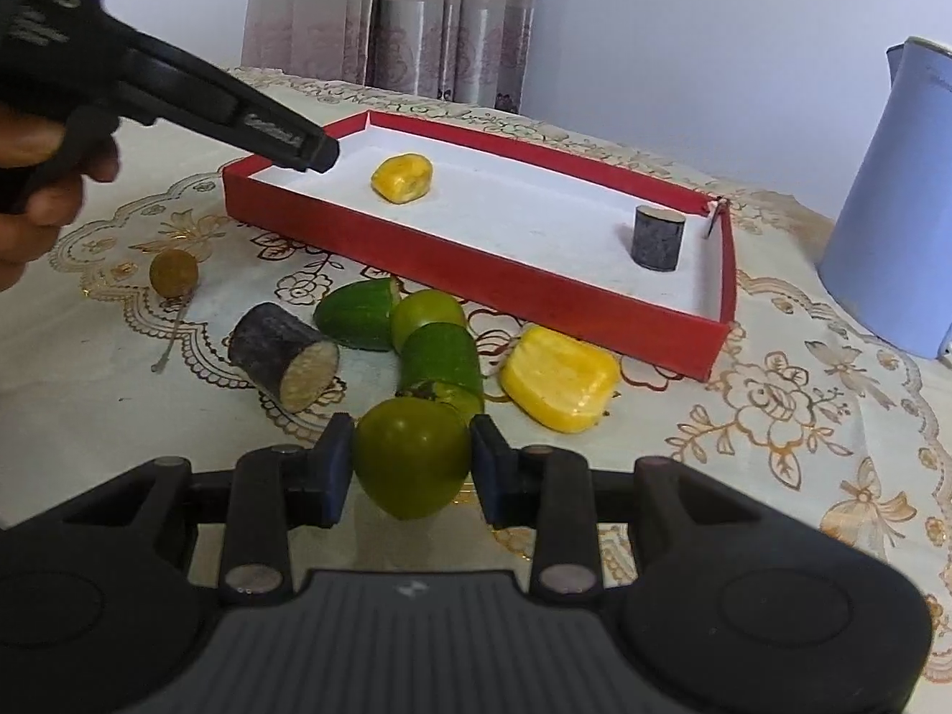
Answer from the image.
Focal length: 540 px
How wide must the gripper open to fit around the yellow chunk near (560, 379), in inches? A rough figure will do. 2 inches
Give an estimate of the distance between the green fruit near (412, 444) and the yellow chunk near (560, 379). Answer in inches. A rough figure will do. 4 inches
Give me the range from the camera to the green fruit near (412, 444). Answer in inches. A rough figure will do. 5 inches
